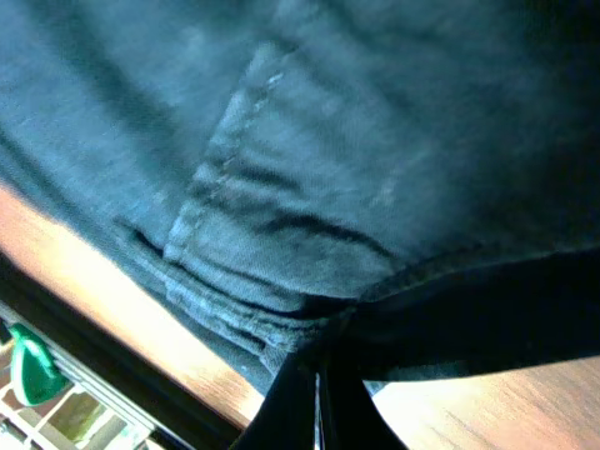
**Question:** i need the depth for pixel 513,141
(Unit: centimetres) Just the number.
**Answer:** 6.9

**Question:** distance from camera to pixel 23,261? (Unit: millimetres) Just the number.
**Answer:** 231

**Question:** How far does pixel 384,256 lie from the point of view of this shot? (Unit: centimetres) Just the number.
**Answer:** 9.5

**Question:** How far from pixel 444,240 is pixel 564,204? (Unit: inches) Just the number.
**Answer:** 0.9

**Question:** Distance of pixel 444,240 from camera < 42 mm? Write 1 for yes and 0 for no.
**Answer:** 0

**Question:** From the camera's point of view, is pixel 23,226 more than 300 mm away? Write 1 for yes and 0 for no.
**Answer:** 0

